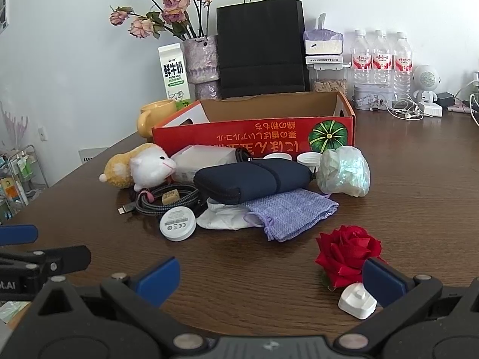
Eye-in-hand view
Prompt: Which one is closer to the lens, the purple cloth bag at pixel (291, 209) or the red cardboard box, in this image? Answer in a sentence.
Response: The purple cloth bag is closest.

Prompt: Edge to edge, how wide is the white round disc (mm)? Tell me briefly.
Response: 41 millimetres or so.

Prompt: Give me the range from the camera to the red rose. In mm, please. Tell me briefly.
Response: Estimated at 204 millimetres.

